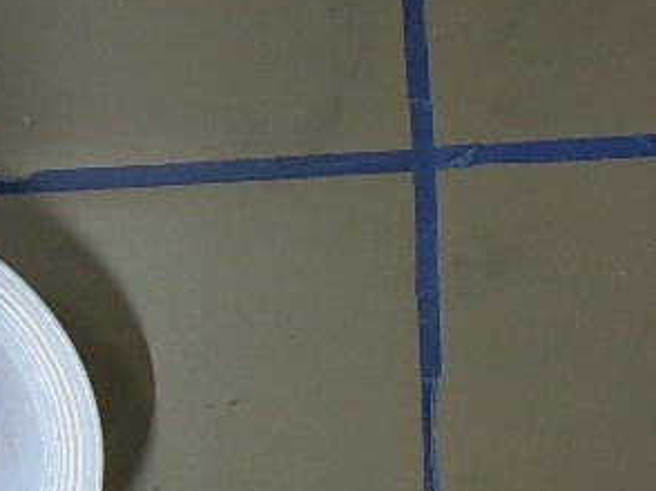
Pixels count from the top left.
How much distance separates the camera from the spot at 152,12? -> About 45 cm
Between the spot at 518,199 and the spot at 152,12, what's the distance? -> About 18 cm
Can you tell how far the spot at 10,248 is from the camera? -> About 48 cm
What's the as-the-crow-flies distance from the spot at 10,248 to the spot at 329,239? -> About 15 cm
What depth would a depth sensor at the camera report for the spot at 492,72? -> About 45 cm
